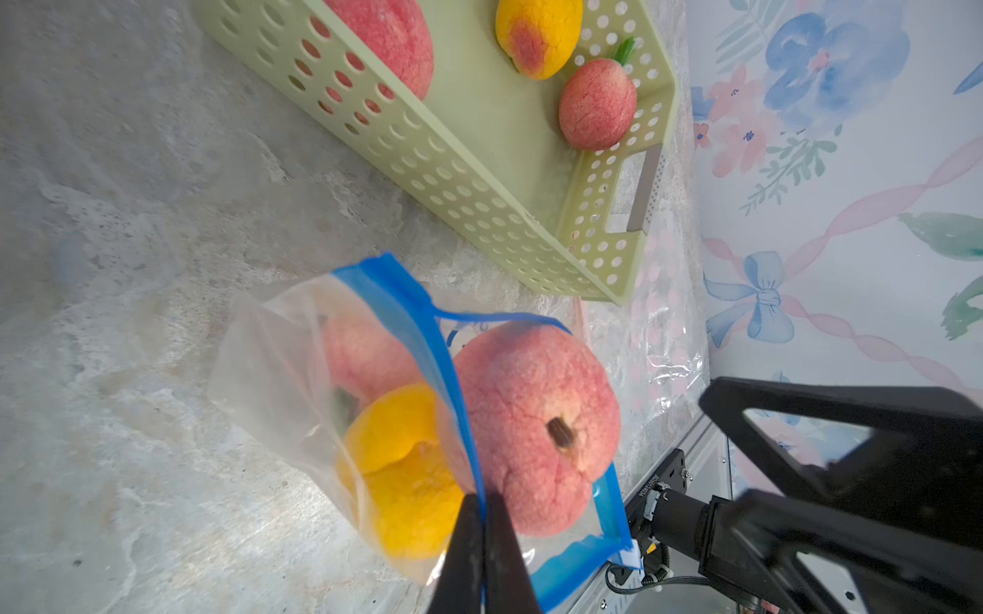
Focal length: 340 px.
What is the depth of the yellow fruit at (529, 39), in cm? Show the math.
True size ≈ 6.1 cm
Edges: (497, 39), (577, 39)
Apparent size = 577 − 497 = 80 px
Depth = focal length × true size / apparent size = 340 × 6.1 / 80 = 25.9 cm
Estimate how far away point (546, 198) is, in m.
0.32
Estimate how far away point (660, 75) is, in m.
0.30
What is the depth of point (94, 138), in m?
0.14
